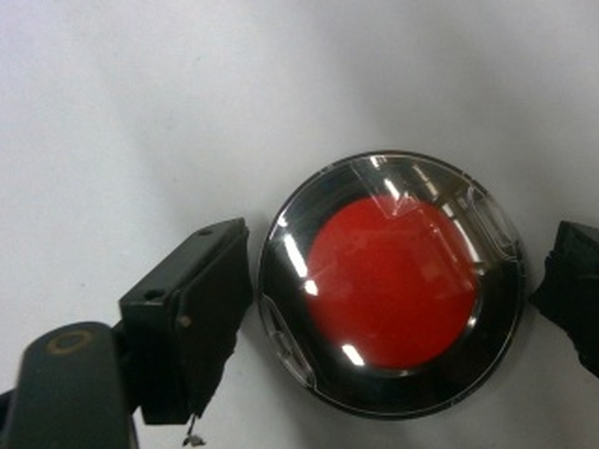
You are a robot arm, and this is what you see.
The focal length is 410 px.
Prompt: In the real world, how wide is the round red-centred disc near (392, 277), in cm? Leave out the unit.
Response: 3.9

